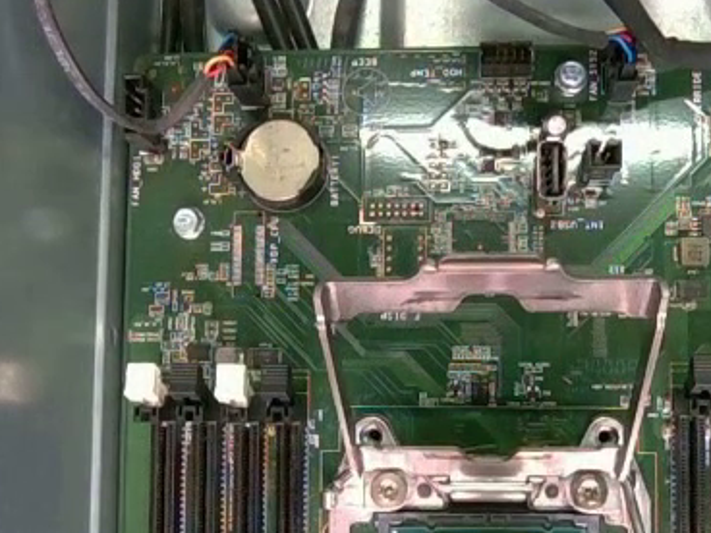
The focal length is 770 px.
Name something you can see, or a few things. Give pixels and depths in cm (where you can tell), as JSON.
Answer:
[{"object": "green motherboard", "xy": [472, 143], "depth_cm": 19.0}, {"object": "cpu cover", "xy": [487, 282]}]

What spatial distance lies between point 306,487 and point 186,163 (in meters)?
0.086

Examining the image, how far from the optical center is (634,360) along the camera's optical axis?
17.4 centimetres

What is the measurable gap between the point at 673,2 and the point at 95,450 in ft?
0.608

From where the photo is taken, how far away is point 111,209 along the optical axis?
0.198 metres

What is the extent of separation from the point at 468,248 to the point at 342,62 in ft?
0.187

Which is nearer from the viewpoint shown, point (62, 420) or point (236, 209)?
point (62, 420)

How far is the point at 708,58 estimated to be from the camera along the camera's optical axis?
174 millimetres

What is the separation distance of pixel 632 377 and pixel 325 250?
81 millimetres

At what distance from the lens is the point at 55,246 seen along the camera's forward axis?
17.5 centimetres

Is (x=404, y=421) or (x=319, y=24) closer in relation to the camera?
(x=404, y=421)

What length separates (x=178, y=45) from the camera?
0.733ft

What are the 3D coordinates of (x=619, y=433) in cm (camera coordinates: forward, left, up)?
(16.4, -5.9, -3.7)

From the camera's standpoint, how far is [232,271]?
195 millimetres

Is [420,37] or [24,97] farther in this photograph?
[420,37]

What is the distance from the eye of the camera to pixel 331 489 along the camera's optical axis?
7.05 inches

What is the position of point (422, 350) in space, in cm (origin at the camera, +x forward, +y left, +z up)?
(18.3, -1.6, -2.0)

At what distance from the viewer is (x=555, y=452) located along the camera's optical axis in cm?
17.0
